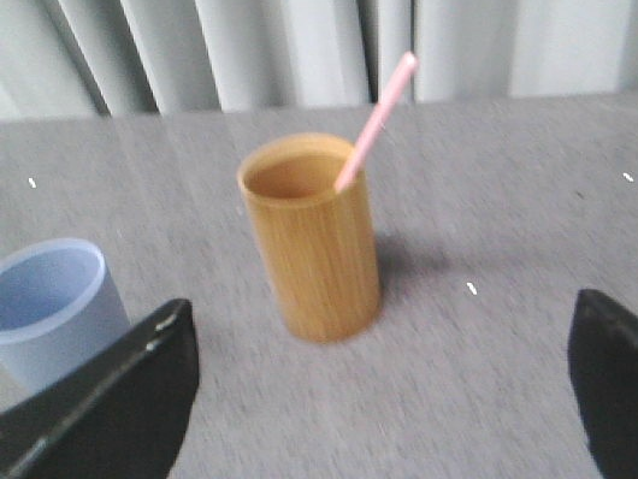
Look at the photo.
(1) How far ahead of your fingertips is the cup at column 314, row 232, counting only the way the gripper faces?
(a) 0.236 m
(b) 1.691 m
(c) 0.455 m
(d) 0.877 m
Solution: (a) 0.236 m
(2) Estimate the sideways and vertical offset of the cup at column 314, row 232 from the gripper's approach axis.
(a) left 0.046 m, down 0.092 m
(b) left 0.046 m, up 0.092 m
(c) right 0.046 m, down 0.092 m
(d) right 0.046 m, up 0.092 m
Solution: (a) left 0.046 m, down 0.092 m
